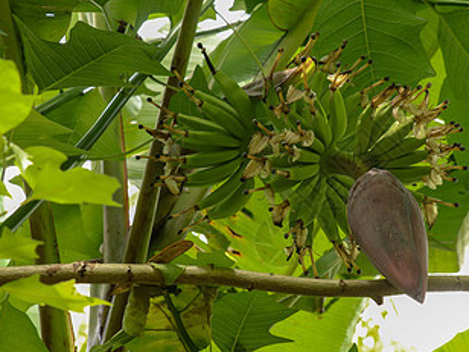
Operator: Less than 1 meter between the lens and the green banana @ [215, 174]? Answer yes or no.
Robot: No
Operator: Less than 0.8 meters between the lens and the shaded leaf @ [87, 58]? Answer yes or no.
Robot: No
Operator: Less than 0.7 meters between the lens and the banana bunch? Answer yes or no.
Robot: No
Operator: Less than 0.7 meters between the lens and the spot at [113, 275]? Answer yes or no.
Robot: No
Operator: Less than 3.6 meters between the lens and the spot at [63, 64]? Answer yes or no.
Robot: Yes
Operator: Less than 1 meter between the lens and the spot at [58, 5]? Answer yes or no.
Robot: No
